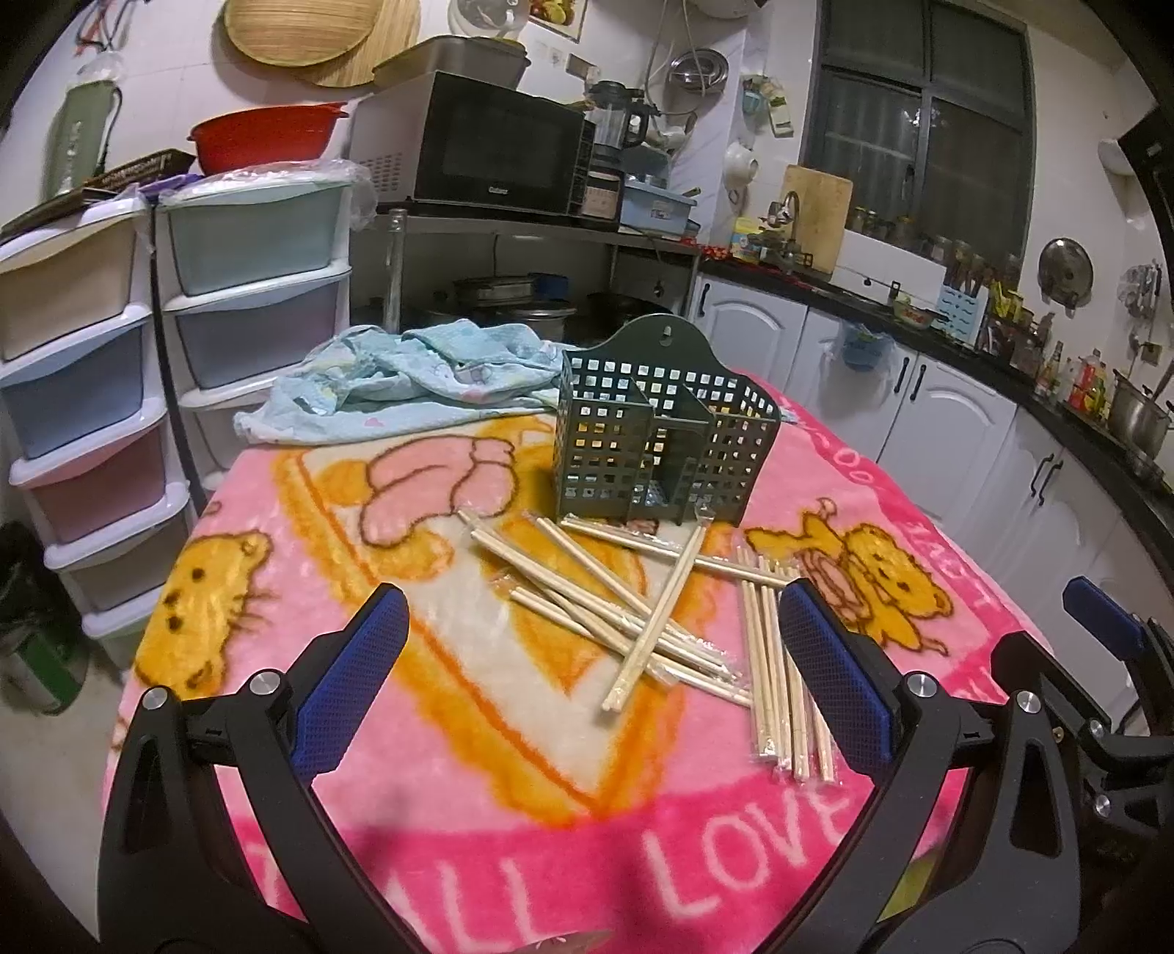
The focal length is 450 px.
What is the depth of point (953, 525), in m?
1.203
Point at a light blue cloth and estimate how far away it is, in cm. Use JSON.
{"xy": [373, 382], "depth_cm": 44.8}
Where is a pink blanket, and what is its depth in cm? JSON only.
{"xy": [511, 816], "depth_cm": 16.3}
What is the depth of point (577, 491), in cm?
35.9
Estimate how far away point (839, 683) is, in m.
0.074
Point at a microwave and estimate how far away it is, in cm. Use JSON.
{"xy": [438, 137], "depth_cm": 59.9}
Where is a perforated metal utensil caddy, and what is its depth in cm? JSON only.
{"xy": [670, 425], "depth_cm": 33.4}
